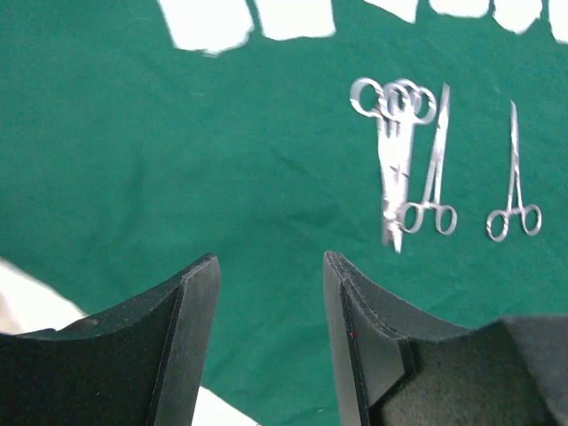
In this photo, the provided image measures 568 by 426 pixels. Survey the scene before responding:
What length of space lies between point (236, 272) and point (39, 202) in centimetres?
13.6

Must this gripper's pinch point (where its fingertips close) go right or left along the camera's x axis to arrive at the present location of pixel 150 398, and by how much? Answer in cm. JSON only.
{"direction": "left", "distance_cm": 2.2}

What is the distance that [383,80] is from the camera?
275 mm

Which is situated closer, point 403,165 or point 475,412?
point 475,412

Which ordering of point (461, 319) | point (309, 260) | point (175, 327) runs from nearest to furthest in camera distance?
point (175, 327) < point (309, 260) < point (461, 319)

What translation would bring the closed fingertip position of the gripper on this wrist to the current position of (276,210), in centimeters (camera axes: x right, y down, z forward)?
(-0.1, -2.4, 11.5)

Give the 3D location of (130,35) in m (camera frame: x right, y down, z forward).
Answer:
(-0.101, -0.117, 0.221)

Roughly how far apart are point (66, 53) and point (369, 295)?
0.23 meters

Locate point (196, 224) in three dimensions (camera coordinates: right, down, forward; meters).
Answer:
(-0.065, 0.005, 0.248)

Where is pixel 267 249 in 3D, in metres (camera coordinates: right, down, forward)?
(-0.015, 0.025, 0.266)

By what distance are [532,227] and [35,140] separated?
0.42 m

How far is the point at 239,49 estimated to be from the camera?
0.24 m

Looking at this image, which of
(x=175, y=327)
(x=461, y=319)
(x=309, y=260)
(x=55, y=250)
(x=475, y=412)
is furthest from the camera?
(x=461, y=319)

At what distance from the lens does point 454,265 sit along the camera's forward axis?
319 millimetres

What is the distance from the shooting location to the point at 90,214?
0.744 ft

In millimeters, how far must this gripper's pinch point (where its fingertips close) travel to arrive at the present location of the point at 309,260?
132

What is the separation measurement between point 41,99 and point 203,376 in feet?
0.72

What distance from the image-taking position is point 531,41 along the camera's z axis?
0.31m

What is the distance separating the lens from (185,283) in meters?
0.10

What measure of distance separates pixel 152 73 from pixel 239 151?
0.249 ft

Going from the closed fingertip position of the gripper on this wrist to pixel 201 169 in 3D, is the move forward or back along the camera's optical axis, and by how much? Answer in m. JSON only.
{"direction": "forward", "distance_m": 0.096}

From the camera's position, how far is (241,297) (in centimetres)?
26.5

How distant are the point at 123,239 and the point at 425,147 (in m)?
0.25

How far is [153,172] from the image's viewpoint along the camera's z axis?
23.6cm

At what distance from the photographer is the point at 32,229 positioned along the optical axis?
21.8 centimetres
